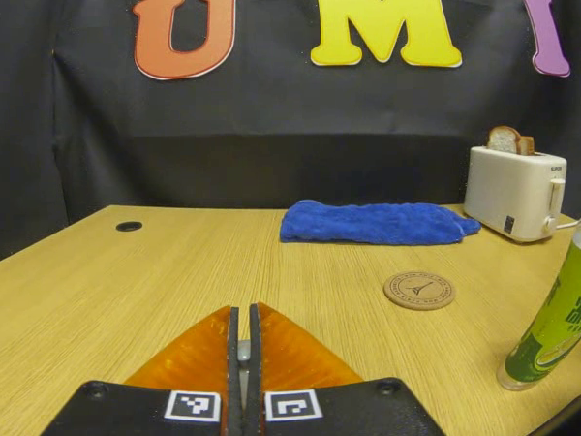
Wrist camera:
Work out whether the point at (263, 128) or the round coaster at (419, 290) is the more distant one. point at (263, 128)
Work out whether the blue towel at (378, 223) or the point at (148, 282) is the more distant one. blue towel at (378, 223)
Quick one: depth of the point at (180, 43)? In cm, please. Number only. 57.9
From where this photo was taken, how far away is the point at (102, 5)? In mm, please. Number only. 537
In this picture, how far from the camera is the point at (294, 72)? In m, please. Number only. 0.570
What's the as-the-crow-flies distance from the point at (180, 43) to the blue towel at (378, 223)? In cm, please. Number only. 62.1
